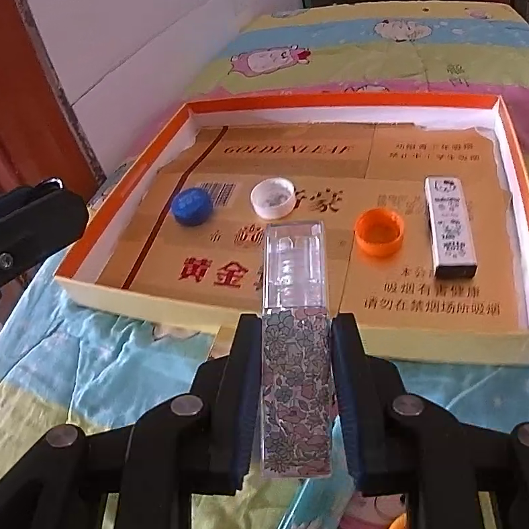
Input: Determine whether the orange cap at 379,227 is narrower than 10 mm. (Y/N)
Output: N
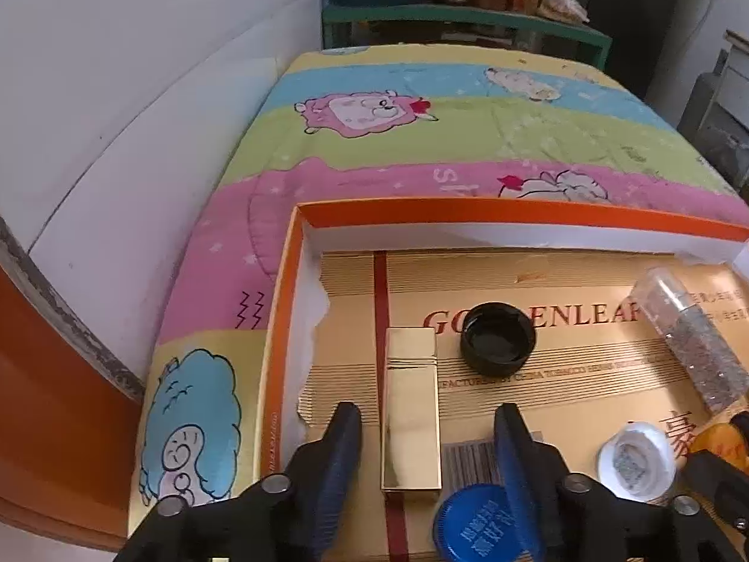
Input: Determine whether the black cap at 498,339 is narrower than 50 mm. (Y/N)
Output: Y
